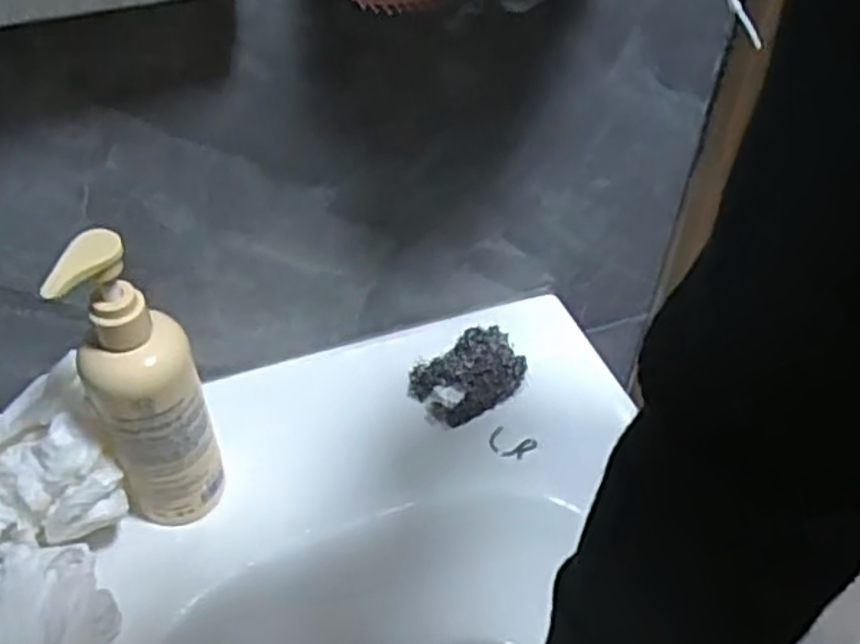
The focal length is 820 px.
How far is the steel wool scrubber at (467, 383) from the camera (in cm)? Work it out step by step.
Opposite edges: (413, 399), (508, 335)
Real size ≈ 8.0 cm
Apparent size = √((508 − 413)² + (399 − 335)²) = 115 px
Distance = focal length × real size / apparent size = 820 × 8.0 / 115 = 57.0 cm
